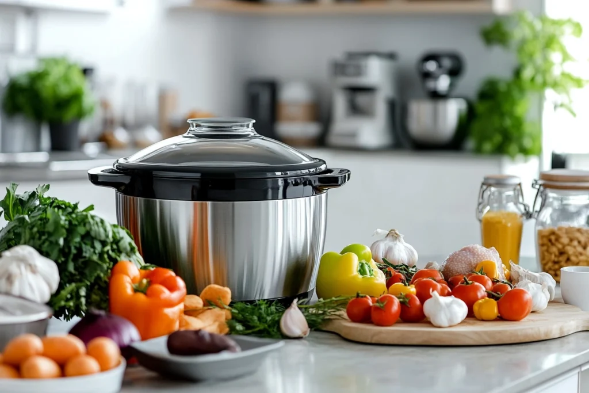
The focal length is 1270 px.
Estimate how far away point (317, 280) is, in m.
1.76
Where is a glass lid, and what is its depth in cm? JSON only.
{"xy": [221, 151], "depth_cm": 170.2}
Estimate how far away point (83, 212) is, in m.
1.58
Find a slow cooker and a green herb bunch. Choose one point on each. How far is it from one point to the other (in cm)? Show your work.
Slow cooker: pixel (226, 208), depth: about 165.8 cm
Green herb bunch: pixel (274, 312), depth: about 162.7 cm
Difference across the image: about 14.6 cm
Depth difference = 165.8 - 162.7 = 3.1 cm
Distance = sqrt(difference across the image^2 + depth difference^2) = sqrt(14.6^2 + 3.1^2) = 14.9 cm
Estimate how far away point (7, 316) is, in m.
1.44
